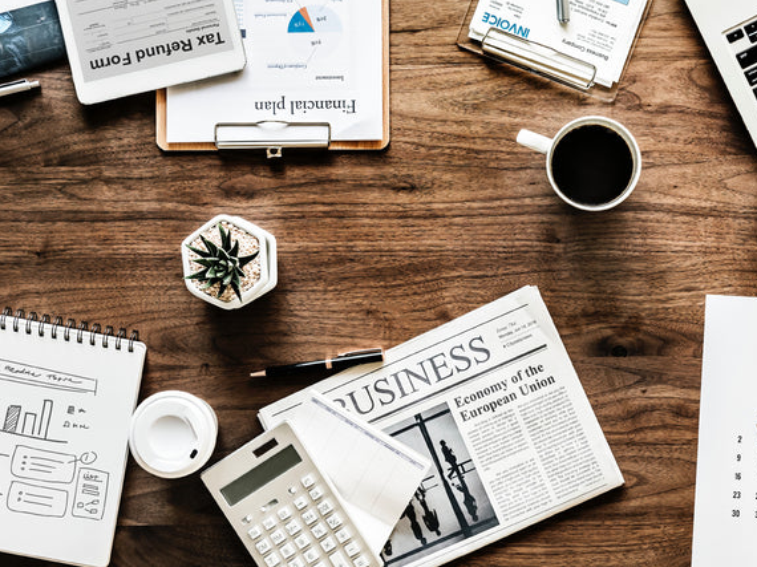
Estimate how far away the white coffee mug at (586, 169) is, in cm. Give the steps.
Edges: (517, 144), (638, 144)
Real size parallel to the image plane ≈ 13.0 cm
Apparent size = 638 − 517 = 121 px
Focal length ≈ 870 px
Depth = focal length × real size / apparent size = 870 × 13.0 / 121 = 93.5 cm
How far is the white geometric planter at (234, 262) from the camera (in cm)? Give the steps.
Edges: (181, 260), (278, 260)
Real size parallel to the image plane ≈ 10.3 cm
Apparent size = 278 − 181 = 97 px
Depth = focal length × real size / apparent size = 870 × 10.3 / 97 = 92.4 cm
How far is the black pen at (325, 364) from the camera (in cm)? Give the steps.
Edges: (250, 378), (385, 353)
Real size parallel to the image plane ≈ 15.3 cm
Apparent size = √((385 − 250)² + (378 − 353)²) = 137 px
Depth = focal length × real size / apparent size = 870 × 15.3 / 137 = 97.2 cm
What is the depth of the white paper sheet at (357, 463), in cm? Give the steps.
Edges: (286, 419), (414, 497)
Real size parallel to the image plane ≈ 16.9 cm
Apparent size = √((414 − 286)² + (497 − 419)²) = 150 px
Depth = focal length × real size / apparent size = 870 × 16.9 / 150 = 98.0 cm
